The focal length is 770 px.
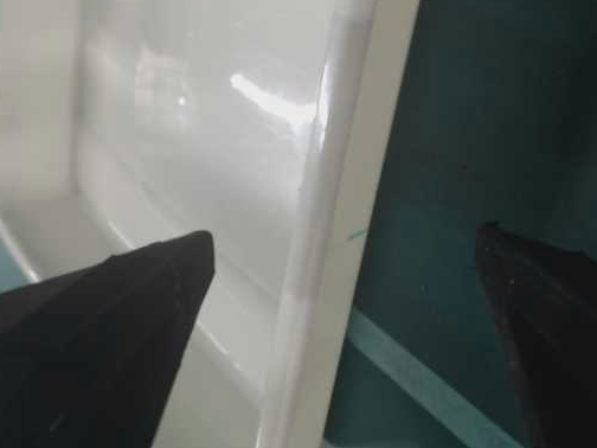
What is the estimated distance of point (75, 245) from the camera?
36.7 cm

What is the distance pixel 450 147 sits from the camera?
18.9 centimetres

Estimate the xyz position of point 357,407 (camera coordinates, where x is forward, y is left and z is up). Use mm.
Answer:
(232, -18, -55)

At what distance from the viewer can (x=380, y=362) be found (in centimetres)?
22.0

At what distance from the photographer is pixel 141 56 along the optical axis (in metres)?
0.328

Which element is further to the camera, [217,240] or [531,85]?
[217,240]

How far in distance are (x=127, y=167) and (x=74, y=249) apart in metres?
0.048

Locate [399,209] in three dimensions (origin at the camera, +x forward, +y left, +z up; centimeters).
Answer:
(20.6, -2.7, 0.4)

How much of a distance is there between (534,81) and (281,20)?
100 millimetres

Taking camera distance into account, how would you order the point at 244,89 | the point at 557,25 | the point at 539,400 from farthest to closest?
the point at 244,89
the point at 557,25
the point at 539,400

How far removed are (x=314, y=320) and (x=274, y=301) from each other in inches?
2.69

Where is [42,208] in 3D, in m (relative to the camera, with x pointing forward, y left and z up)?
(0.396, 0.131, 0.008)

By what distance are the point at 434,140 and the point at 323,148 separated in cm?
3.4

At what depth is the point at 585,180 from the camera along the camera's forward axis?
0.521 feet

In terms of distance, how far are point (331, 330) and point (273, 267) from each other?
0.170 ft

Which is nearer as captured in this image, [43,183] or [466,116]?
[466,116]

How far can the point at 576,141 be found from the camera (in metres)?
0.159

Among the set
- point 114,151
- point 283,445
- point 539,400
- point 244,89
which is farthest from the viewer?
point 114,151

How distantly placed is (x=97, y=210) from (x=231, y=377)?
14.0cm

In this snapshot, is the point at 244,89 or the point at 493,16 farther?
the point at 244,89

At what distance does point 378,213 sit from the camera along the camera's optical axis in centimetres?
21.4

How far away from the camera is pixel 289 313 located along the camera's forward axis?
7.57 inches

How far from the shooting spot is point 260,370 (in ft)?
0.899
